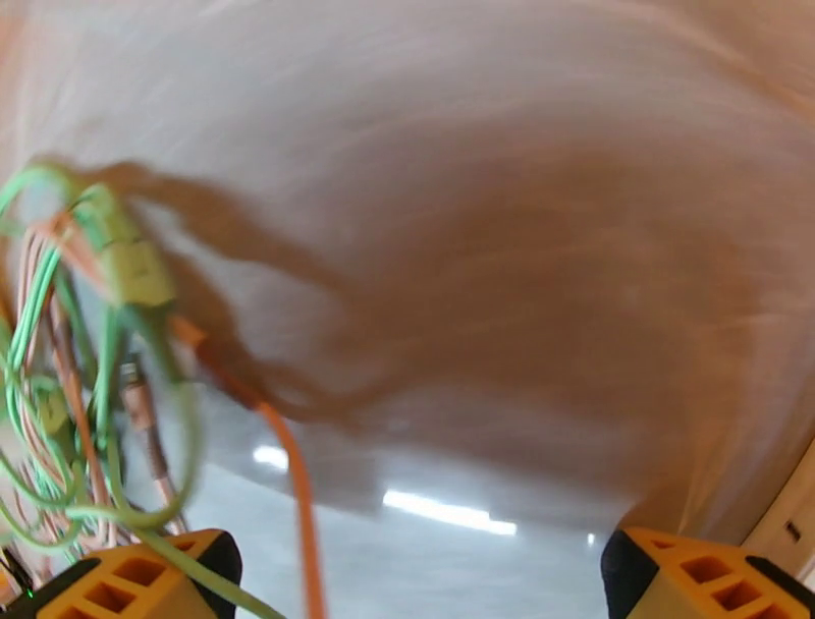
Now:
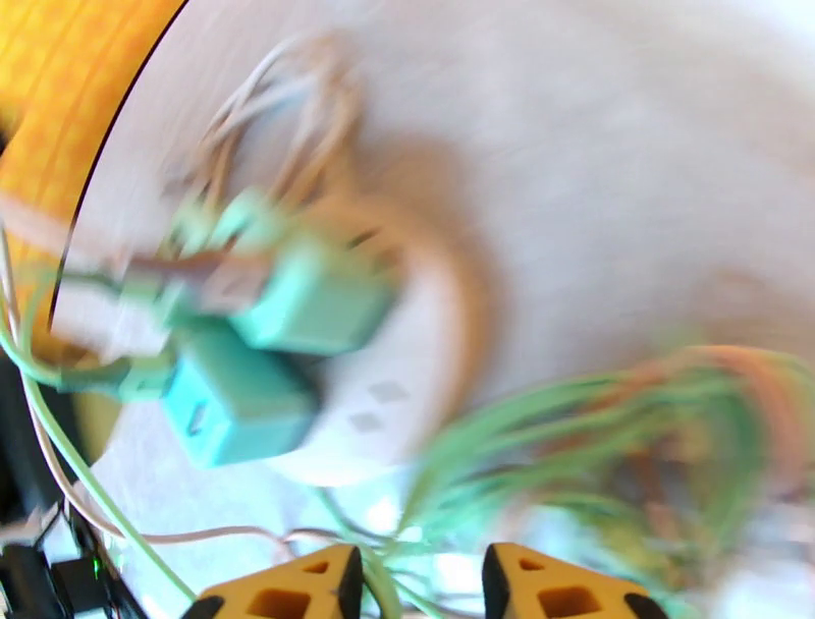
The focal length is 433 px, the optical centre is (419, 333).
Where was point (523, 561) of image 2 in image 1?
on the gripper
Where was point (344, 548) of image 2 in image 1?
on the gripper
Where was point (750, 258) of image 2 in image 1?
[122, 161]
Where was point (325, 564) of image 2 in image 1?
on the gripper
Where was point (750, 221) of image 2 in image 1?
[123, 122]
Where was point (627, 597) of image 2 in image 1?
on the gripper
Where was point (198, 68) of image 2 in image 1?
out of view
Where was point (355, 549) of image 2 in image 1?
on the gripper
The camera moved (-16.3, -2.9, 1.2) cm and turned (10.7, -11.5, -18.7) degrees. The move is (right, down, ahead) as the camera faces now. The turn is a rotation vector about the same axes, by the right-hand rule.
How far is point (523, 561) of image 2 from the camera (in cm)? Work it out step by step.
In image 1: it moves with the camera, so can't triangulate
Depth by eye ~ 7.7 cm
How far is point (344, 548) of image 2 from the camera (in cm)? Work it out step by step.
In image 1: it moves with the camera, so can't triangulate
Depth by eye ~ 8.2 cm
